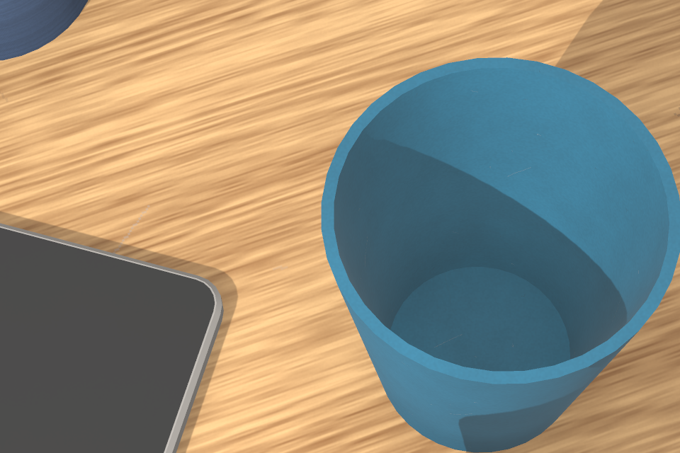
<question>The point at (20, 143): more than 25 in from the lens or not?</question>
<answer>no</answer>
<question>camera to the point at (49, 385) distance pls
I need it in inches. Just the number.</question>
<answer>17.5</answer>
<question>Is the point at (346, 234) farther from the camera than the cup at (497, 243)?</question>
<answer>no</answer>
<question>what depth is the point at (661, 437) at
I need it in inches. Just the number.</question>
<answer>17.3</answer>
